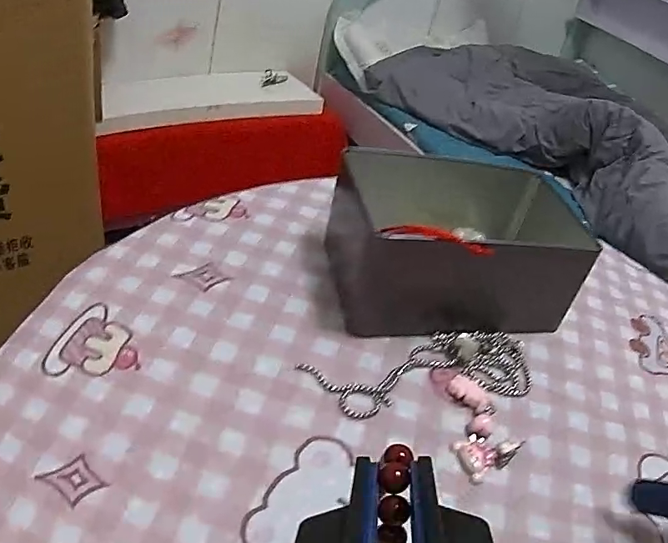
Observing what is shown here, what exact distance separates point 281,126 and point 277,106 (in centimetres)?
6.5

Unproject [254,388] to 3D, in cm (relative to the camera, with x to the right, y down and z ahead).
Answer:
(-3.9, 5.5, 24.3)

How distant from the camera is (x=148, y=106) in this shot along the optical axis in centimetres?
129.9

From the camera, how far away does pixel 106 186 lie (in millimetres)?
1270

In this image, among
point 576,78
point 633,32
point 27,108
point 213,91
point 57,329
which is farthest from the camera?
point 633,32

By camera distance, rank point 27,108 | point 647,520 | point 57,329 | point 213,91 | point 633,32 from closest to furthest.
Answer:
1. point 647,520
2. point 57,329
3. point 27,108
4. point 213,91
5. point 633,32

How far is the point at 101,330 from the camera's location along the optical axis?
25.6 cm

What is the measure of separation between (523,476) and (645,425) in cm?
10.2

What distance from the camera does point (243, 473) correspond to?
206 mm

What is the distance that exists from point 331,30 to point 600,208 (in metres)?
1.065

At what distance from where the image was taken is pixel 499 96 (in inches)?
54.35

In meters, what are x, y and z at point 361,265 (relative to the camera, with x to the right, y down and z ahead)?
(0.014, -0.003, 0.259)

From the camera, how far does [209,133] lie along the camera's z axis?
1.330 m

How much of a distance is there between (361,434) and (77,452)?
13.2 cm

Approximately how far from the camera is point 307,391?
247mm

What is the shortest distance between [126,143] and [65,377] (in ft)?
3.760

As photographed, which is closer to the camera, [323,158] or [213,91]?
[213,91]

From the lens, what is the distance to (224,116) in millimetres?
1374

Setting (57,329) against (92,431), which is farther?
(57,329)

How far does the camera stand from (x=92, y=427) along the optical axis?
0.689 ft

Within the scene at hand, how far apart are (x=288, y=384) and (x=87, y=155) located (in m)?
0.819

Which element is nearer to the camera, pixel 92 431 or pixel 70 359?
pixel 92 431

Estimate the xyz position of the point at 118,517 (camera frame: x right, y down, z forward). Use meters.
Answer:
(-0.091, 0.095, 0.179)
